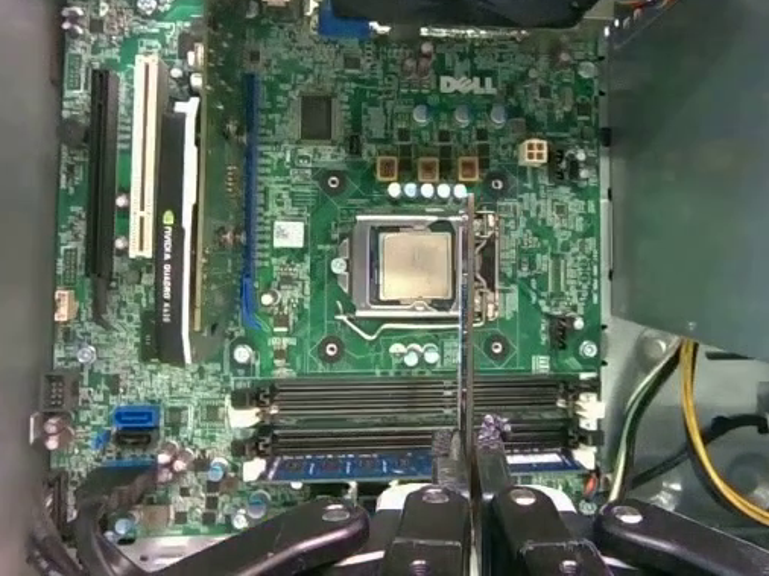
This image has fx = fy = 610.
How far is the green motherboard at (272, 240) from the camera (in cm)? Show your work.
True size ≈ 24.3 cm
Endpoints: (58, 226), (598, 263)
Size in the image = sqrt((598 - 58)^2 + (263 - 226)^2) = 541 px
Distance from the camera = focal length * true size / size in the image = 610 * 24.3 / 541 = 27.4 cm
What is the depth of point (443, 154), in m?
0.279
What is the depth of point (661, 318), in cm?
24.3
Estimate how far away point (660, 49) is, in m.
0.244
